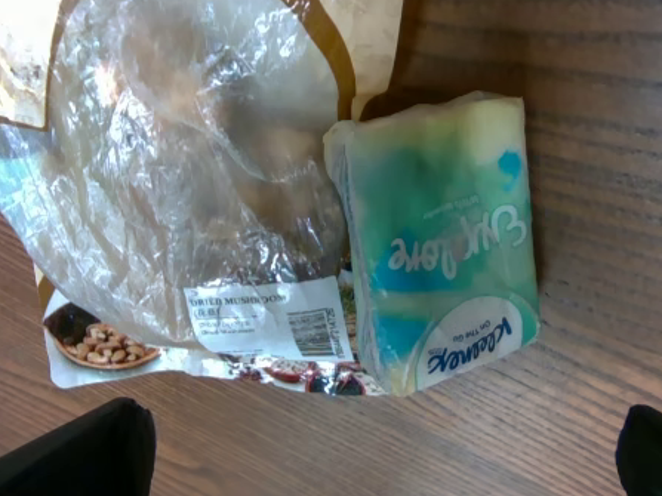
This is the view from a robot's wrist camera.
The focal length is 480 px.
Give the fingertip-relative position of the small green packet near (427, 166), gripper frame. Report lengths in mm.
You'd move 12 millimeters right, 40 millimeters up and 44 millimeters forward.
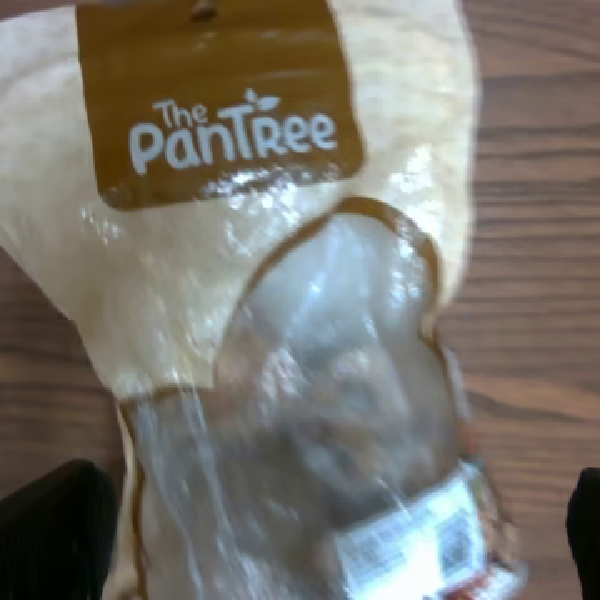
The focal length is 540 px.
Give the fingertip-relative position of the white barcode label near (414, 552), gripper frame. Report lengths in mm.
You'd move 24 millimeters right, 68 millimeters down and 42 millimeters forward.
